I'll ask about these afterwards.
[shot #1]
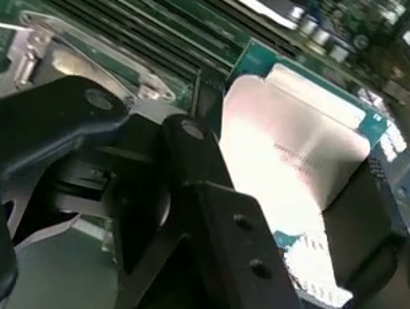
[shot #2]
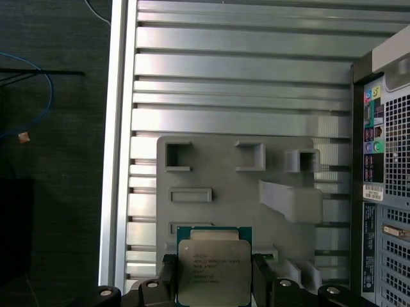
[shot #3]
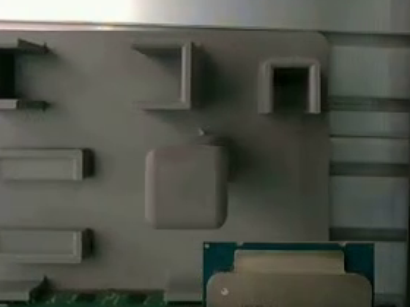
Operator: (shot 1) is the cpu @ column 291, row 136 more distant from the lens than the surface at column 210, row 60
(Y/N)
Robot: N.
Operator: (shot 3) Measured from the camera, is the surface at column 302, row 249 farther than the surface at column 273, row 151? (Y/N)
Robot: N.
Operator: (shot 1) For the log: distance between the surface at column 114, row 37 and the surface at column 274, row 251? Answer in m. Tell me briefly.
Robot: approx 0.261 meters
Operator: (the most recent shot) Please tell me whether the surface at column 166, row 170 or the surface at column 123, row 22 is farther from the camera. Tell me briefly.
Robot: Farther: the surface at column 123, row 22
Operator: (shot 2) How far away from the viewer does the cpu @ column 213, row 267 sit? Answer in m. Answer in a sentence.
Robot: I'd estimate 0.141 meters.
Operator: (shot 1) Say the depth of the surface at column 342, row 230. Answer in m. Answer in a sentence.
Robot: It's 0.142 meters away.
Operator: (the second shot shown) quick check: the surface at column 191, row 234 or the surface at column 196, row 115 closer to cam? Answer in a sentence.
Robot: I'd say the surface at column 191, row 234.
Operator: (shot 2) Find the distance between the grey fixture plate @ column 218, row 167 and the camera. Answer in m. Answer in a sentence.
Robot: I'd estimate 0.349 meters.
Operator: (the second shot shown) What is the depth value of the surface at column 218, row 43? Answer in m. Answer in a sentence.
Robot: Its depth is about 0.361 meters.
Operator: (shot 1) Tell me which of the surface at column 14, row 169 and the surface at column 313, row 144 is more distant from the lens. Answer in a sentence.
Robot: The more distant is the surface at column 313, row 144.
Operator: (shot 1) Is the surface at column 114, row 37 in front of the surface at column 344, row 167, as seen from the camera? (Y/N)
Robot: N.
